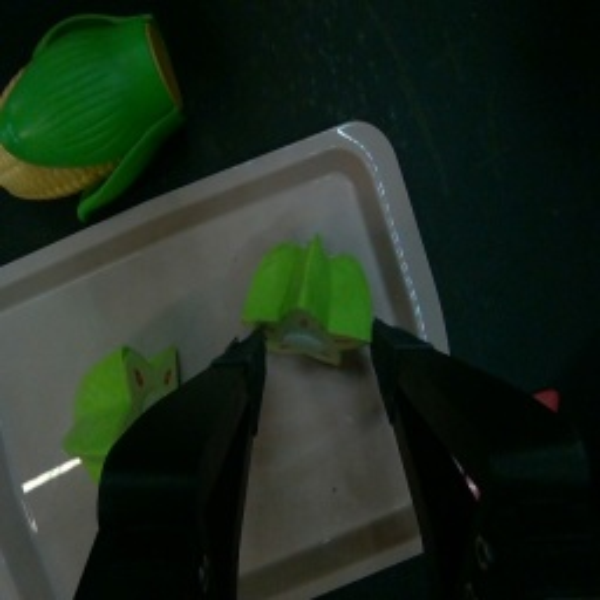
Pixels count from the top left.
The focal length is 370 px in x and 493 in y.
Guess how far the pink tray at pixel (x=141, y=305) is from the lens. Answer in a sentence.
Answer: The pink tray at pixel (x=141, y=305) sits 17 centimetres from the camera.
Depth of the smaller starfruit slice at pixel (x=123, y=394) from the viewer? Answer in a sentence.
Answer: The distance between the lens and the smaller starfruit slice at pixel (x=123, y=394) is 14 centimetres.
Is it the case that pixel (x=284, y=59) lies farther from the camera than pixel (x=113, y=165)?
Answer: yes
